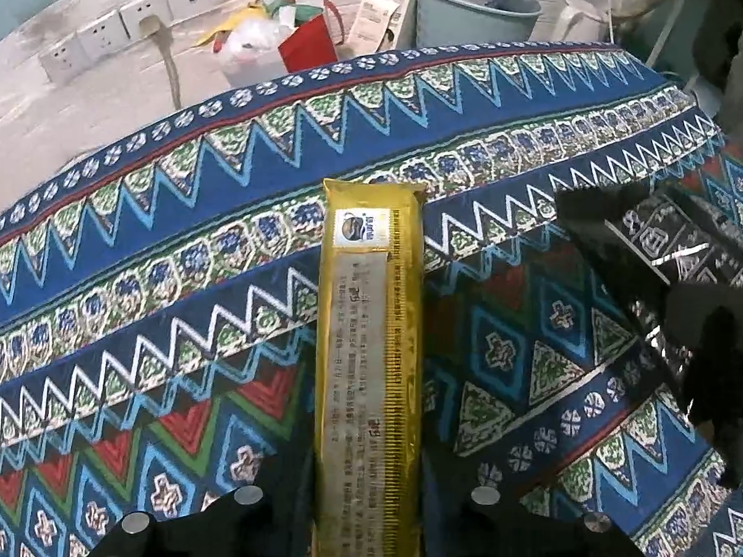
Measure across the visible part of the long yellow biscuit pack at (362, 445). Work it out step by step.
True size ≈ 2.8 cm
Opposite edges: (314, 445), (420, 447)
Apparent size = √((420 − 314)² + (447 − 445)²) = 106 px
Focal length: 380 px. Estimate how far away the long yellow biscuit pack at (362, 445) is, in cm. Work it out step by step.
Depth = focal length × true size / apparent size = 380 × 2.8 / 106 = 10.0 cm
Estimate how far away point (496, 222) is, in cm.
16.6
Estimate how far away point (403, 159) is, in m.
0.170
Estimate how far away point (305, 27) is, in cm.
41.6
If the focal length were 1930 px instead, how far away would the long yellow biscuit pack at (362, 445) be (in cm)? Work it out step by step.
Depth = focal length × true size / apparent size = 1930 × 2.8 / 106 = 51.0 cm
